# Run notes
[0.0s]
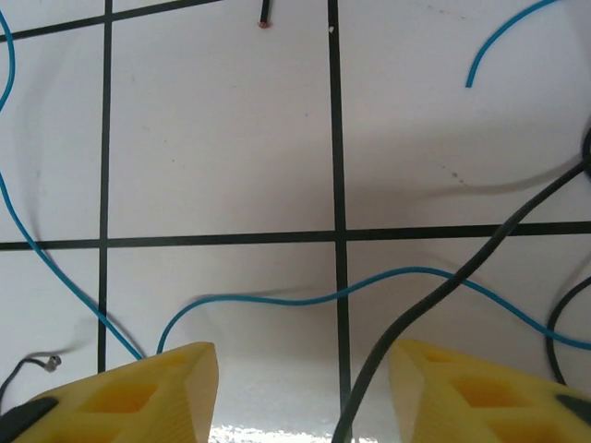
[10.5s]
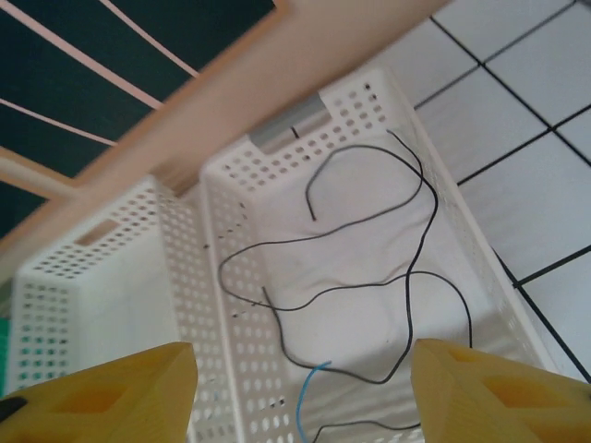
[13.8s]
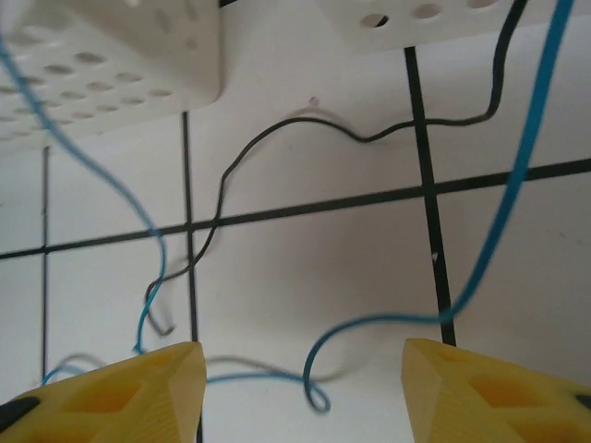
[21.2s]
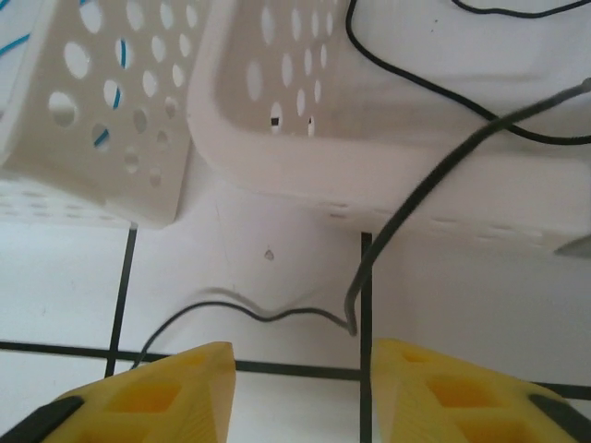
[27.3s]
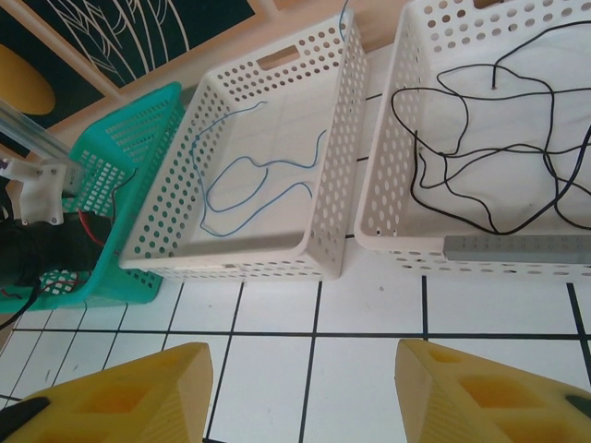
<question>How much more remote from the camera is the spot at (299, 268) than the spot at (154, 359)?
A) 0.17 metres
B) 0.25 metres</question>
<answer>B</answer>
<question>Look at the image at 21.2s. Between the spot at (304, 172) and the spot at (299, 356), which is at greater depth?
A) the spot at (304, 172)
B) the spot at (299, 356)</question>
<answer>B</answer>
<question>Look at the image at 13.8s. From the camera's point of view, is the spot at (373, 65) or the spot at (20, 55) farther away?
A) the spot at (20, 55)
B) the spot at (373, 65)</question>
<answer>B</answer>
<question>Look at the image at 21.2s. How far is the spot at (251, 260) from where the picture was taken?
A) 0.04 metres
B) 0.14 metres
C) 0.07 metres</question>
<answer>B</answer>
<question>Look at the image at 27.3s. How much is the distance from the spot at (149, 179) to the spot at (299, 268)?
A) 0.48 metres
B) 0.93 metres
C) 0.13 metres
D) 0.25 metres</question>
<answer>D</answer>
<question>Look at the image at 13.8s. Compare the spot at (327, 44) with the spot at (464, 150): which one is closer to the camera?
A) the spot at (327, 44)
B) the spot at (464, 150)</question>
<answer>B</answer>
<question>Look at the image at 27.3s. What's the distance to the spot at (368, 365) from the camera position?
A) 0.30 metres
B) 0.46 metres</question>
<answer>A</answer>
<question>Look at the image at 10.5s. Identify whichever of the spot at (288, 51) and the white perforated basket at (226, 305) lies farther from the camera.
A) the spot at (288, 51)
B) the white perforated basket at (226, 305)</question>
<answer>A</answer>
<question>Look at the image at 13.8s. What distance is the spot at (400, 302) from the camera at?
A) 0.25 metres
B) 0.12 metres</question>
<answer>B</answer>
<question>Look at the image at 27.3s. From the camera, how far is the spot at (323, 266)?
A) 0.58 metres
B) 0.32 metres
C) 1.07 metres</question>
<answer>B</answer>
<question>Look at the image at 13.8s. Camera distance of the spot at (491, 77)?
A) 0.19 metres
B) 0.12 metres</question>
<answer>B</answer>
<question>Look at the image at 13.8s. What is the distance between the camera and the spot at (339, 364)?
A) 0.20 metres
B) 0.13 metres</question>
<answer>B</answer>
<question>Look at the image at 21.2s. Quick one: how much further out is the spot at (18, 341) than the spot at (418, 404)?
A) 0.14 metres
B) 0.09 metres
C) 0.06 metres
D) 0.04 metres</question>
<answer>B</answer>
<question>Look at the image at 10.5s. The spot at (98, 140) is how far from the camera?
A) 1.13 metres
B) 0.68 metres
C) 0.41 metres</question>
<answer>C</answer>
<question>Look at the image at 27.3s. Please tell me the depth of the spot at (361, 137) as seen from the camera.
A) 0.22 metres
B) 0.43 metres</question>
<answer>B</answer>
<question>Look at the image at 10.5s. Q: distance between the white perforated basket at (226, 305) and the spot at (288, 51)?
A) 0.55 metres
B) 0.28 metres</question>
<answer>B</answer>
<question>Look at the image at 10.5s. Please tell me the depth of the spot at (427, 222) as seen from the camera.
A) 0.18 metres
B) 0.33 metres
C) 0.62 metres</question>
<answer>B</answer>
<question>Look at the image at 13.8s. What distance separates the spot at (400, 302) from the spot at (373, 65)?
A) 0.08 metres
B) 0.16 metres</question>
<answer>A</answer>
